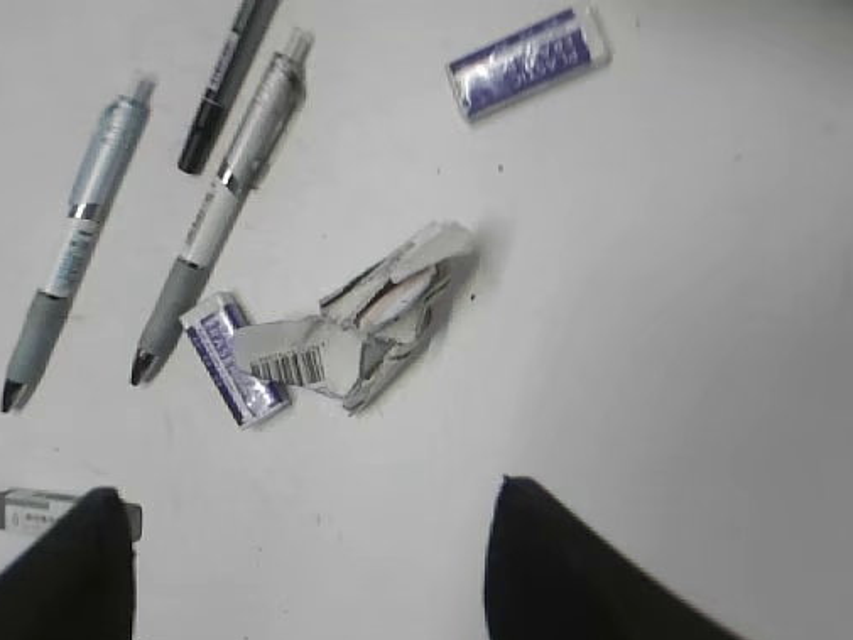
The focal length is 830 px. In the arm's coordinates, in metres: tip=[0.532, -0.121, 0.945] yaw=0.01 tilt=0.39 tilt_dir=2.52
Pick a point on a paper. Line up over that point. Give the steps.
Paper: at (391, 313)
Going straight down, the gripper lands at: (464, 351)
Offset right in the image ~ -0.023 m
Offset up in the image ~ 0.013 m
Image right, in the arm's axes = (cos(yaw), sin(yaw)) = (cos(0.01), sin(0.01)) = (1.000, 0.010)
Image up, in the arm's axes = (-sin(yaw), cos(yaw)) = (-0.010, 1.000)
Move = offset right * image right + offset up * image up = -0.023 * (1.000, 0.010) + 0.013 * (-0.010, 1.000) = (-0.023, 0.013) m
Goal = tip + move = (0.532, -0.121) + (-0.023, 0.013) = (0.509, -0.108) m
Distance to move = sqrt((-0.023)**2 + 0.013**2) = 0.026 m
Lined up already (within 0.02 m)? 0.026 >= 0.02, so no
